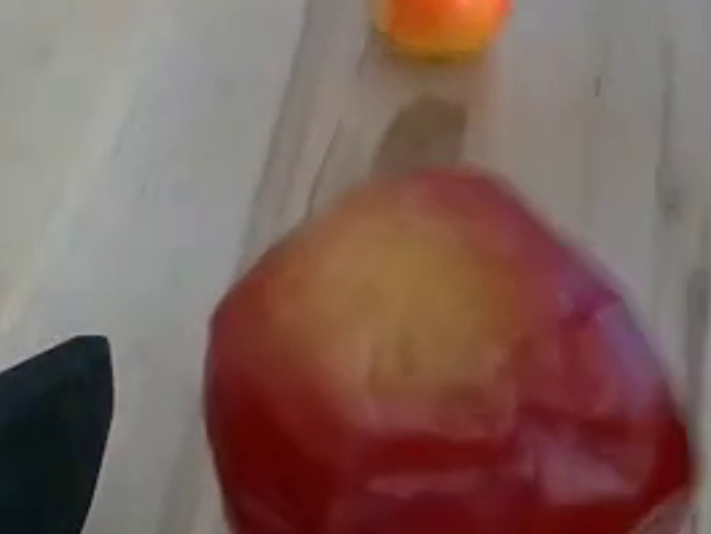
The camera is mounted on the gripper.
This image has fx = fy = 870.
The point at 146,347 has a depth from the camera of 6.0 inches.
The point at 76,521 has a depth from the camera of 3.9 inches.
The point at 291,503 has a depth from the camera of 3.5 inches.
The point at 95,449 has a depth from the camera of 4.0 inches.
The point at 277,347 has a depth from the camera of 3.7 inches.
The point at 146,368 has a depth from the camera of 5.9 inches.
